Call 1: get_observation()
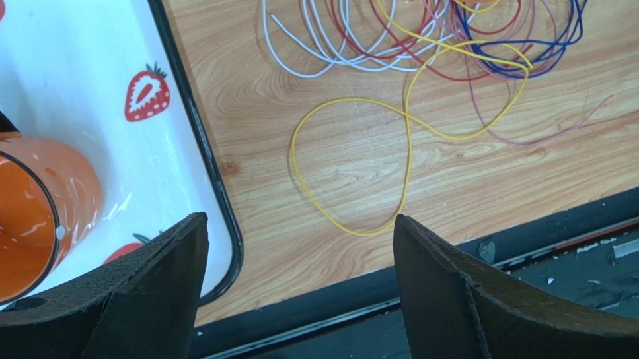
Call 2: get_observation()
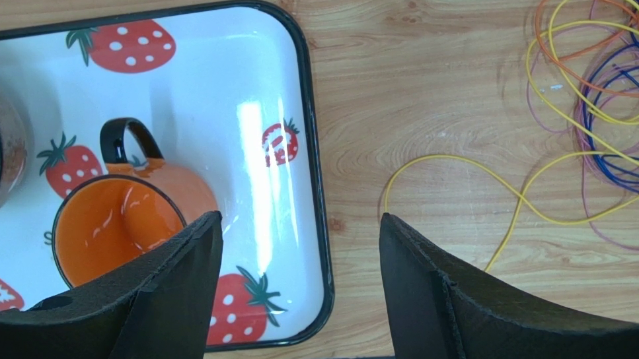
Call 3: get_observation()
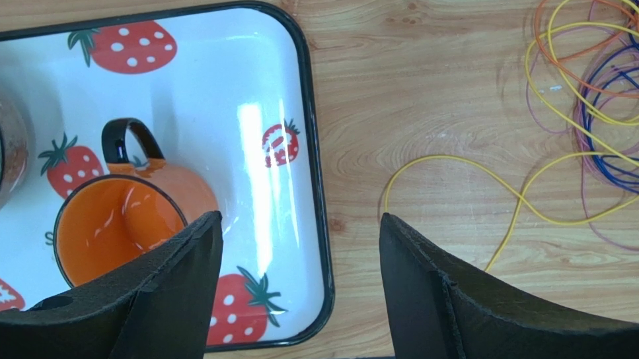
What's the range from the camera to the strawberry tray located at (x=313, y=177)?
It's roughly 331 mm from the lens.
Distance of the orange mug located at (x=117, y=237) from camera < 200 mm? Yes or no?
no
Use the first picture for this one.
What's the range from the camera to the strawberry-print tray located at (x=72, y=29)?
283 mm from the camera.
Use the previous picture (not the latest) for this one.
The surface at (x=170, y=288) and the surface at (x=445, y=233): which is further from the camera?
Probably the surface at (x=445, y=233).
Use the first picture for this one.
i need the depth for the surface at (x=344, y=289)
It's about 363 mm away.
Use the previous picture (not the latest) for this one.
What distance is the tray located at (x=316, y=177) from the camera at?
330 mm or so.
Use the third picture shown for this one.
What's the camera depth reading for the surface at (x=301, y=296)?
I'd say 350 mm.
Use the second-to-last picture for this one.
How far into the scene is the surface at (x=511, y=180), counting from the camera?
340 mm, roughly.
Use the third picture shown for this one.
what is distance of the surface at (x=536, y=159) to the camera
The camera is 339 mm from the surface at (x=536, y=159).
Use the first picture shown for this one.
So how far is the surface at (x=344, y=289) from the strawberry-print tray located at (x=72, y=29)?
Around 284 mm, point to point.
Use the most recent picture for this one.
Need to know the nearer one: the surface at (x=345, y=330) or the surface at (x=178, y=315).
The surface at (x=178, y=315), it seems.
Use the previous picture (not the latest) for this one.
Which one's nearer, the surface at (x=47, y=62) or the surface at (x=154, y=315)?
The surface at (x=154, y=315) is closer.
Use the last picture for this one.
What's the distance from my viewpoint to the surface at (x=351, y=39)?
Around 324 mm.
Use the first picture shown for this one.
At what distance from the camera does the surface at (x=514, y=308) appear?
Looks like 73 mm.
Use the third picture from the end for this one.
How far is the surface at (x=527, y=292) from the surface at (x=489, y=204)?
I get 301 mm.
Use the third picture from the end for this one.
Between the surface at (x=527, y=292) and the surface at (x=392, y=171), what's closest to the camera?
The surface at (x=527, y=292), I think.
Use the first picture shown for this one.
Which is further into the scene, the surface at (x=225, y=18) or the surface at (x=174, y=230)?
The surface at (x=225, y=18) is deeper.
